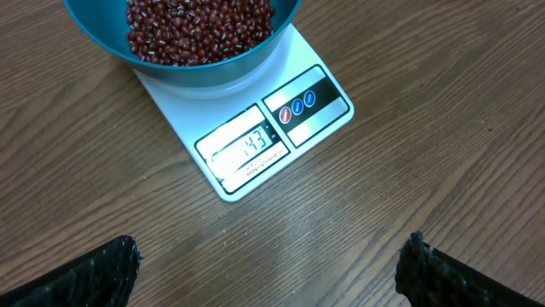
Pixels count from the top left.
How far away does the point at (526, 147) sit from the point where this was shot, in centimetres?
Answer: 28.5 cm
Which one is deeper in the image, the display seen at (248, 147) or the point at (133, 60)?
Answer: The display seen at (248, 147)
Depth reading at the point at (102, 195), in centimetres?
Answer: 24.4 cm
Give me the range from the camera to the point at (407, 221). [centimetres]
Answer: 25.9 cm
